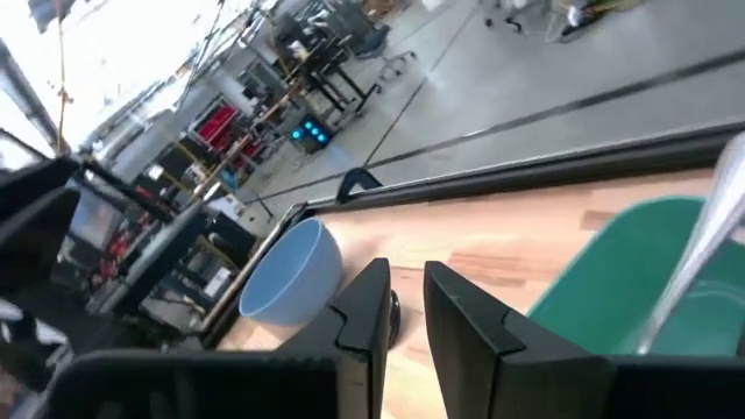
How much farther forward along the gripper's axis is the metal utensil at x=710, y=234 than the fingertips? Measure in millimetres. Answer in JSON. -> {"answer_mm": 49}
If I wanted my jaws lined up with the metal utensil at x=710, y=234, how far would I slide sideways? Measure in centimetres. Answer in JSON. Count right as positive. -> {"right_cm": 13.2}
